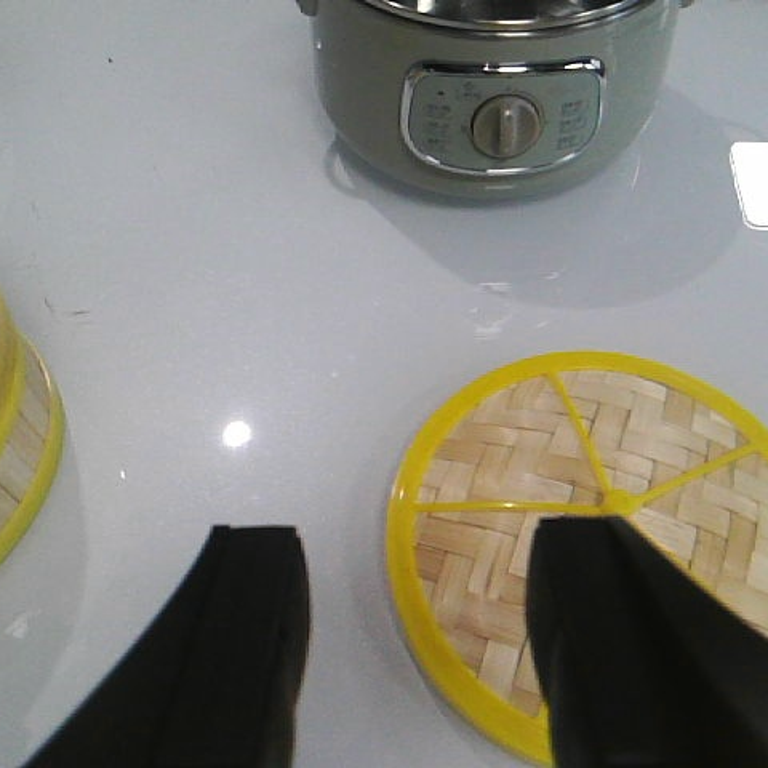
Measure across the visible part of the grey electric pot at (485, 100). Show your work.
True size ≈ 22.0 cm
Edge pixels: (322, 100), (653, 100)
Size in the image = 653 - 322 = 331 px
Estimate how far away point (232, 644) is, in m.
0.08
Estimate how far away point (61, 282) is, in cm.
51.9
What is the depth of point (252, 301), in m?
0.51
